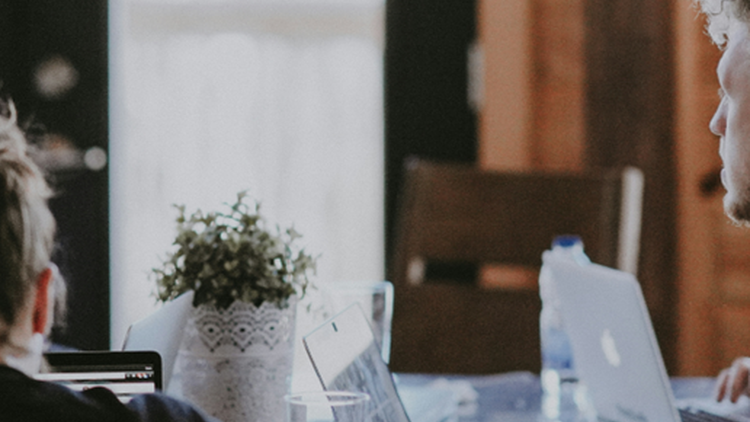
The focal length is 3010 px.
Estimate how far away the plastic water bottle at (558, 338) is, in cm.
339.9
